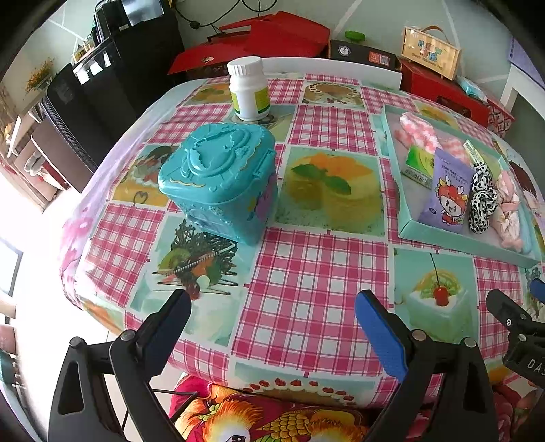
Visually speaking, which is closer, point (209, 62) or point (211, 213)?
point (211, 213)

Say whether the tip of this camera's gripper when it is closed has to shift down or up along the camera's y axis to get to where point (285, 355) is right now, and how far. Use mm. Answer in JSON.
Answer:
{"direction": "down", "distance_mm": 58}

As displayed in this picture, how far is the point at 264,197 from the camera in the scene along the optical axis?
17.1 centimetres

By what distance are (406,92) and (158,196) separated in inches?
21.83

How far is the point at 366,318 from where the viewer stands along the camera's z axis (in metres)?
0.09

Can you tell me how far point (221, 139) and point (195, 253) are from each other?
0.371 feet

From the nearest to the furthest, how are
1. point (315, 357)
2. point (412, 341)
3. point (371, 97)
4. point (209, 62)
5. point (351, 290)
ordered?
point (412, 341) → point (315, 357) → point (351, 290) → point (371, 97) → point (209, 62)

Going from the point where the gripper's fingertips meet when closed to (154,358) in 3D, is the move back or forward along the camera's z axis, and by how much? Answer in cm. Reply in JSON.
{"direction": "back", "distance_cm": 6.8}

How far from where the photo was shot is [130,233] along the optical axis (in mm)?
217

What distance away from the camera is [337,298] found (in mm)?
161

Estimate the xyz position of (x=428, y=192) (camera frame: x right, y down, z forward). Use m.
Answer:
(0.188, -0.049, 0.196)

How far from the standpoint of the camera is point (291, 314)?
0.16 metres

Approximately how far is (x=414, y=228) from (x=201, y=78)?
0.81 metres

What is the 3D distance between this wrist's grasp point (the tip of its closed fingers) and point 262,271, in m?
0.05

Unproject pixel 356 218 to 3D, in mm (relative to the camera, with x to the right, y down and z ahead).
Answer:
(85, -15, 196)

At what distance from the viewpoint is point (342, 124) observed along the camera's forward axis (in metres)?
0.27

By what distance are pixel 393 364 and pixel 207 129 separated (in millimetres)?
201

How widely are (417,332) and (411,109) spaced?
43.5cm

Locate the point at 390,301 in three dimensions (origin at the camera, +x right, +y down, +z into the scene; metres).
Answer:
(0.103, 0.058, 0.153)

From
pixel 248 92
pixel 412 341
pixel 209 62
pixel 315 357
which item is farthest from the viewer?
pixel 209 62

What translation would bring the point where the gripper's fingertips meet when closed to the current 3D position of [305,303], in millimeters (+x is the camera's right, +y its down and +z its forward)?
(27, 22, 32)

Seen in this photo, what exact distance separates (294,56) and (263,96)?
29.2cm

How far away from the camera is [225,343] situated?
15.0 centimetres

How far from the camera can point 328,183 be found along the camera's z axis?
0.22 meters

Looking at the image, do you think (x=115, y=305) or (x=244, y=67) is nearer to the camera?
(x=115, y=305)

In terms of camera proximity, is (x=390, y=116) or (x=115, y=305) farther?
(x=390, y=116)

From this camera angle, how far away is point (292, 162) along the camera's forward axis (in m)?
0.24
